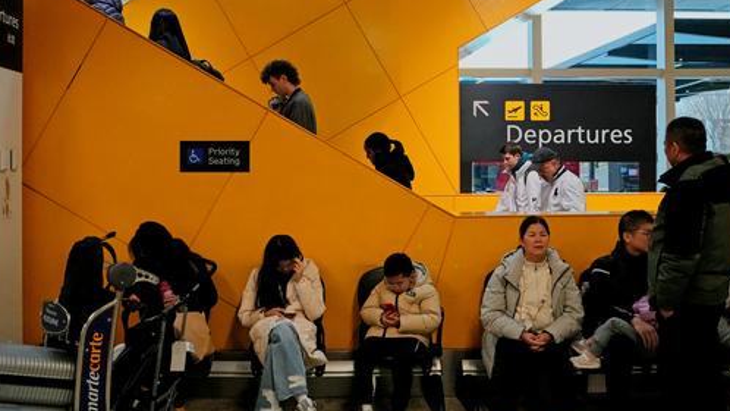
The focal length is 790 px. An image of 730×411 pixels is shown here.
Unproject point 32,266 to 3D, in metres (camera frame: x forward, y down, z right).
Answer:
(4.70, 0.37, -2.01)

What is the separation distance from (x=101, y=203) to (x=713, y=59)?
862 cm

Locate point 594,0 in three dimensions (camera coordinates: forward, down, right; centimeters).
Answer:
(1046, -269, 301)

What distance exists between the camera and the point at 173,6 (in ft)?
24.8

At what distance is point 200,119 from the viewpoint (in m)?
4.77

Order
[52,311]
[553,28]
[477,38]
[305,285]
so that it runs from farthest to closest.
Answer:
[553,28] → [477,38] → [305,285] → [52,311]

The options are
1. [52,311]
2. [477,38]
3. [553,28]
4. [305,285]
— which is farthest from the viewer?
[553,28]

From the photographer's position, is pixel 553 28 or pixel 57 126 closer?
pixel 57 126

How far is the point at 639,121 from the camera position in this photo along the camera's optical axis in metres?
8.12

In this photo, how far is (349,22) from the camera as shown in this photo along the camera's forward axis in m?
7.70

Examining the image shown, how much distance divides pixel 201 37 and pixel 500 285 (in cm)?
435

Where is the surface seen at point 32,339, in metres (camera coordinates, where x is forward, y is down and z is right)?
(4.72, 0.81, -2.01)

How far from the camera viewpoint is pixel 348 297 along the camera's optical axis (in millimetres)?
4904

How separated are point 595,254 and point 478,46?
3946 mm

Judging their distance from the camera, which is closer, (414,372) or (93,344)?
(93,344)

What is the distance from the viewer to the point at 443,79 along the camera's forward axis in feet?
26.3

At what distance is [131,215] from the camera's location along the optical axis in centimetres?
475

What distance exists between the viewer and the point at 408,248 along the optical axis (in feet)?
16.3

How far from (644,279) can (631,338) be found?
0.40 meters

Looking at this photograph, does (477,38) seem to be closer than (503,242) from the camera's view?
No

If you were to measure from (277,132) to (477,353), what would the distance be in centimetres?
184

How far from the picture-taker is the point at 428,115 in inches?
316

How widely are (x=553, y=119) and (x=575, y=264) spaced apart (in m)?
3.47
